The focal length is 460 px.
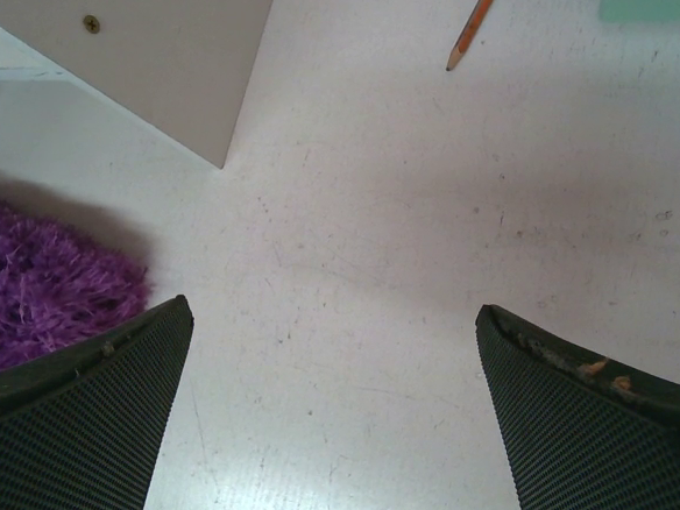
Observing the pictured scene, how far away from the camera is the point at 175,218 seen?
0.329 m

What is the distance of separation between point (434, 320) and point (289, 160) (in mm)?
140

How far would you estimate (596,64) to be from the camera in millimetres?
237

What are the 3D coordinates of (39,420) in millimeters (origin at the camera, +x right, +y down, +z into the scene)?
(-50, 27, 75)

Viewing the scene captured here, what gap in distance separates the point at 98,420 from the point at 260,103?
26.8 cm

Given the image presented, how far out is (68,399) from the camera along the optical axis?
0.272 feet

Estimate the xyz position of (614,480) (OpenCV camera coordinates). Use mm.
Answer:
(46, 38, 76)

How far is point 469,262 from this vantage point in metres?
0.240

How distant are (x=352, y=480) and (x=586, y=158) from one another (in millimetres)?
202

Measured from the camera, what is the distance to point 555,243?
0.226 m

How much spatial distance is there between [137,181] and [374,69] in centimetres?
19.7

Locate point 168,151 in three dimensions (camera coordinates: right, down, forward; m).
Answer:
(-0.130, -0.078, 0.347)

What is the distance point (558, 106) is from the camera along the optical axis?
24.0 centimetres

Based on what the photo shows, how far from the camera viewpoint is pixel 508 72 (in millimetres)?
255

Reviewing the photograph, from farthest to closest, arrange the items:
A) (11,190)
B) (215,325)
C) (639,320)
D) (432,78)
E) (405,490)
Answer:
(11,190)
(215,325)
(432,78)
(405,490)
(639,320)

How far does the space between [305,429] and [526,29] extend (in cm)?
25.4

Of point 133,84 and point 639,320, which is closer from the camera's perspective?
point 639,320

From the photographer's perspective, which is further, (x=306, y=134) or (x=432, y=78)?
(x=306, y=134)

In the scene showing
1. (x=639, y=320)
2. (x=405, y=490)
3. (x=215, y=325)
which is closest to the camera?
(x=639, y=320)

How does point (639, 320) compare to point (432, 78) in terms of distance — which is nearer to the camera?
point (639, 320)

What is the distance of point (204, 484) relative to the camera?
0.272m

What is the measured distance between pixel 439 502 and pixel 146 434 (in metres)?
0.160

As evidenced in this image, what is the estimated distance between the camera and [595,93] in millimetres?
234
